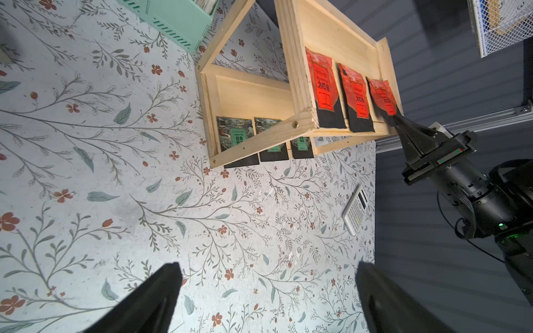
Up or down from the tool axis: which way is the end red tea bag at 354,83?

up

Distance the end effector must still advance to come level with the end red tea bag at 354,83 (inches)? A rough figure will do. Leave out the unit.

9

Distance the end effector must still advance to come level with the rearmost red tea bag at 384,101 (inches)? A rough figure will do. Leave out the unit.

11

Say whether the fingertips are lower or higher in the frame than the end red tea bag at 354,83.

lower

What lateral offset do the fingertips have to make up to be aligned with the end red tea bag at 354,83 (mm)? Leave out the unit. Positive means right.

124

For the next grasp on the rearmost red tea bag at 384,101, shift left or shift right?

right

